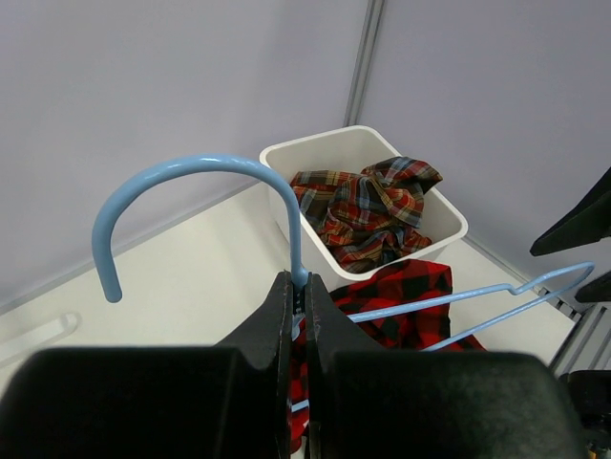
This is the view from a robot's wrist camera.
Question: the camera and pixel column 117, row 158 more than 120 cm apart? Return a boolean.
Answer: false

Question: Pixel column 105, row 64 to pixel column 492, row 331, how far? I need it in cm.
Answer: 81.0 cm

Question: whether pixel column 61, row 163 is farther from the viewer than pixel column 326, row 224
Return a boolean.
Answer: false

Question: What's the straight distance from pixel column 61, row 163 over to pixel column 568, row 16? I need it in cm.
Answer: 84.6 cm

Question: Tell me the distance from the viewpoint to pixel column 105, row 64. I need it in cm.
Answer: 53.1 cm

